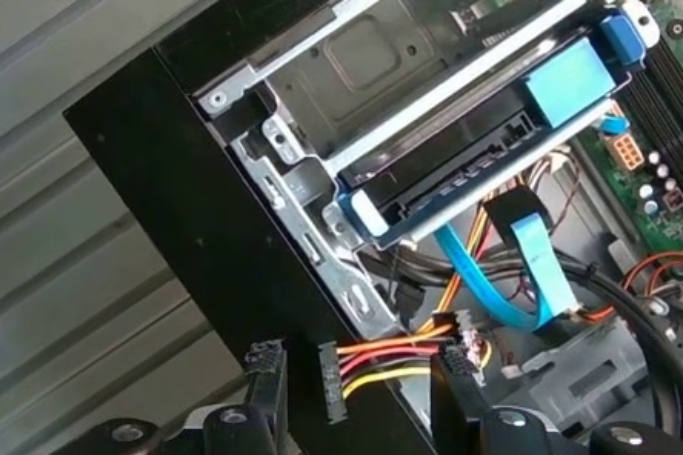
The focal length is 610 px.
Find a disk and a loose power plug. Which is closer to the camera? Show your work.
Disk: at (468, 159), depth ≈ 21.3 cm
Loose power plug: at (329, 363), depth ≈ 17.8 cm
Compare the depths: 17.8 < 21.3
Closer: loose power plug
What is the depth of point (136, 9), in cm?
35.9
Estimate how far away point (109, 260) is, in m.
0.368
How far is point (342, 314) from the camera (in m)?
0.197
